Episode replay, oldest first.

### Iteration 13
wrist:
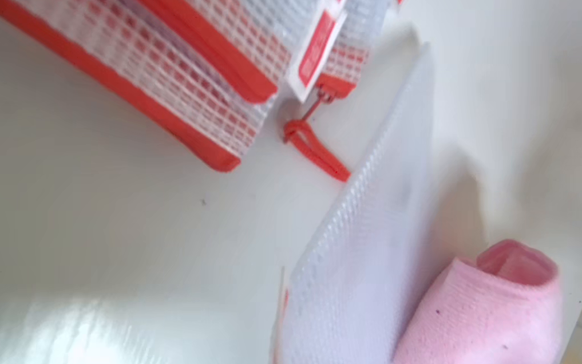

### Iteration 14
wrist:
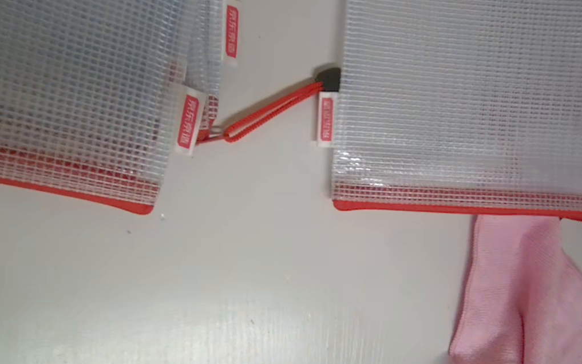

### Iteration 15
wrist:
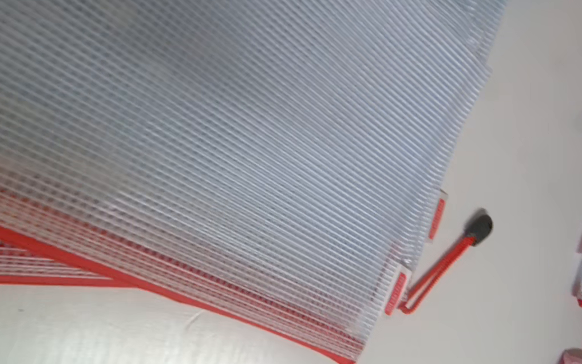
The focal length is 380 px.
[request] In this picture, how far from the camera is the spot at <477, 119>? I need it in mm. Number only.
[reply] 240
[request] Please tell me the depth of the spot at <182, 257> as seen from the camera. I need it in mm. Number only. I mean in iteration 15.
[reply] 166
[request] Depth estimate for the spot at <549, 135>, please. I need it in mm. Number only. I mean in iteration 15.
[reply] 278
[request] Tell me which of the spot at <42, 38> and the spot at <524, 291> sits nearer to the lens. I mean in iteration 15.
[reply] spot at <42, 38>
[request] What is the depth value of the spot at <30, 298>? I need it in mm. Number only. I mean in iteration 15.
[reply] 145
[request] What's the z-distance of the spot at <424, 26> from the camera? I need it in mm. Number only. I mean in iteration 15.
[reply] 208
